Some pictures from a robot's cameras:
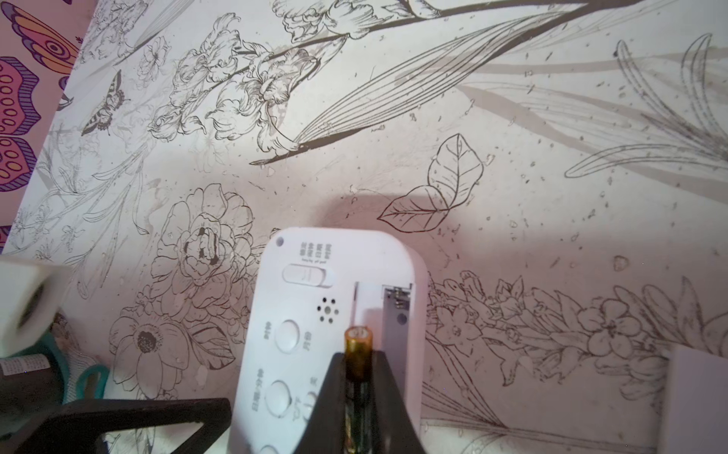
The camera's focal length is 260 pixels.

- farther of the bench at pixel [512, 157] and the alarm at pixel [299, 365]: The bench.
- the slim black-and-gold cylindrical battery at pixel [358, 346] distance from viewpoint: 8.8 centimetres.
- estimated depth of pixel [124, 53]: 33.1 centimetres.
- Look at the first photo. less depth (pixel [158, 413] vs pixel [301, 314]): Pixel [301, 314].
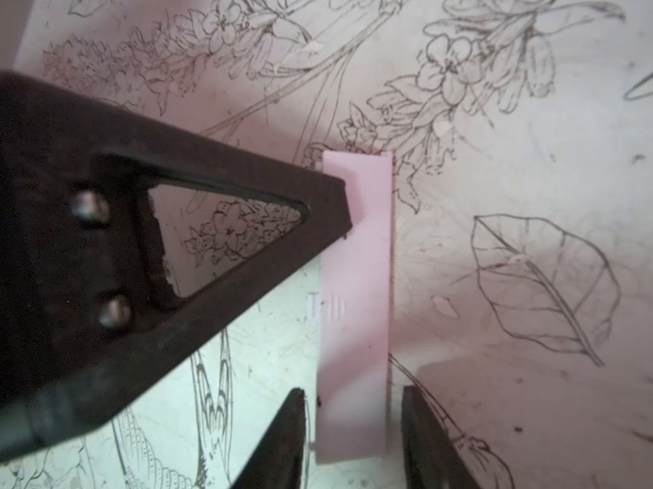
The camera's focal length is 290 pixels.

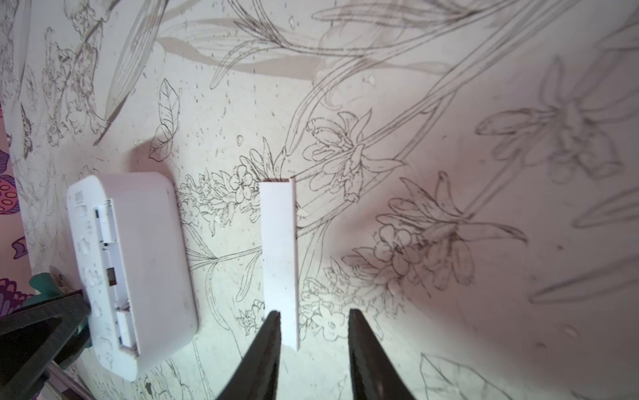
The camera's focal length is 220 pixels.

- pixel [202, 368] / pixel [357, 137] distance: 21.8 centimetres.
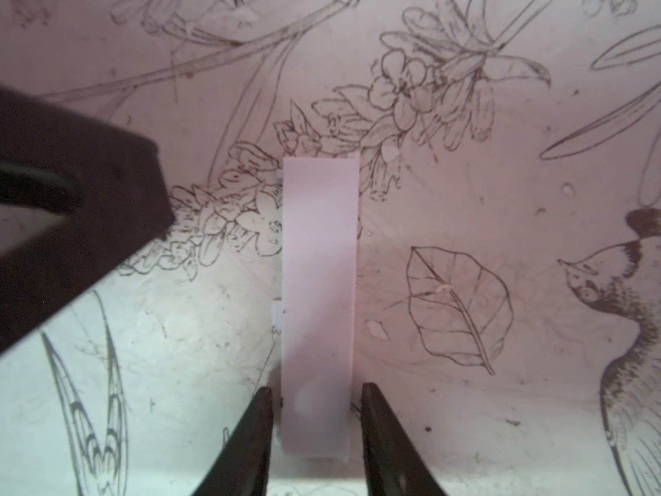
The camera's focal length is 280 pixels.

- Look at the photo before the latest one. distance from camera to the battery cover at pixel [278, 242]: 13.6 centimetres.
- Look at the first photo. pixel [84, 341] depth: 23.4 centimetres.
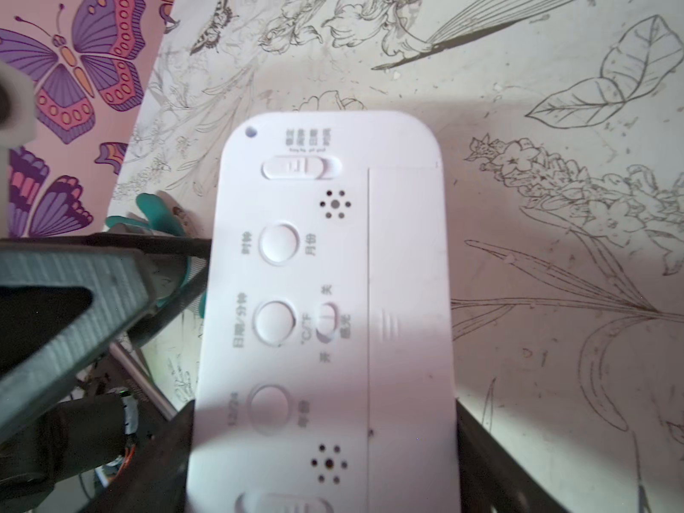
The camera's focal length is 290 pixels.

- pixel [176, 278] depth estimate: 16.1 centimetres.
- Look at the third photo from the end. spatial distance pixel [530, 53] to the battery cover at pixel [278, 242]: 13.5 centimetres.
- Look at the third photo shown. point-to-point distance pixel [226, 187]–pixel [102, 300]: 12.0 centimetres.
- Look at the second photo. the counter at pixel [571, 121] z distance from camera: 7.8 centimetres.
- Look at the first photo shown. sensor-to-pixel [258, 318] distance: 11.7 centimetres.
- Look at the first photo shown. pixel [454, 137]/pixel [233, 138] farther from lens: Pixel [233, 138].
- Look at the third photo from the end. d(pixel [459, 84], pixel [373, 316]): 10.5 centimetres.
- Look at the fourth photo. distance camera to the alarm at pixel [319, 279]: 9.0 centimetres.
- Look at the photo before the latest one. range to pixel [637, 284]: 10.1 centimetres.
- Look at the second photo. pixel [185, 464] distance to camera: 13.9 centimetres.
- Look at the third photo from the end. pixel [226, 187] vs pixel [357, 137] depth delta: 4.7 centimetres.
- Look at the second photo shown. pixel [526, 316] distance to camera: 8.3 centimetres.
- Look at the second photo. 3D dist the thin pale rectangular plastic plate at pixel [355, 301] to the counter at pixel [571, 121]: 8.3 centimetres.
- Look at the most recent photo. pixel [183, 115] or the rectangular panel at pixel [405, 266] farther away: Pixel [183, 115].
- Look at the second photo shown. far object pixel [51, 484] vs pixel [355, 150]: Pixel [51, 484].
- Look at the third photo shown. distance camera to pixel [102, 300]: 16.3 centimetres.
